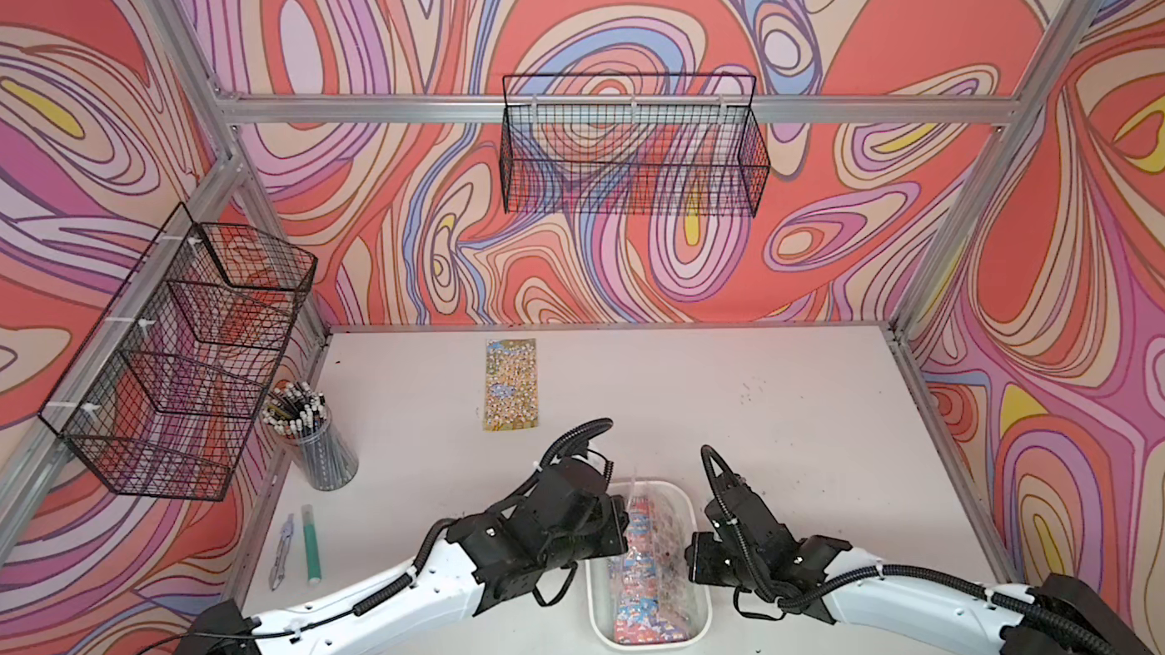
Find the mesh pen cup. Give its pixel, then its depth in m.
(329, 469), 0.960 m
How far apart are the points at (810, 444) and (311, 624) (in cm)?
85.0
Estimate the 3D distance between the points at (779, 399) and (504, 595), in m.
0.720
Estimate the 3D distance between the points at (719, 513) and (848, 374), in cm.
61.3
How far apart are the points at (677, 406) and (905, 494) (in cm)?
39.6
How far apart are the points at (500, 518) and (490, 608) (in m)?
0.091
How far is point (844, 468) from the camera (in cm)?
102.0
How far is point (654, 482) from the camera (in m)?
0.931
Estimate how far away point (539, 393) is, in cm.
112.6
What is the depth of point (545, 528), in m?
0.592
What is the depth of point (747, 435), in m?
1.069
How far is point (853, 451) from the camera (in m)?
1.055
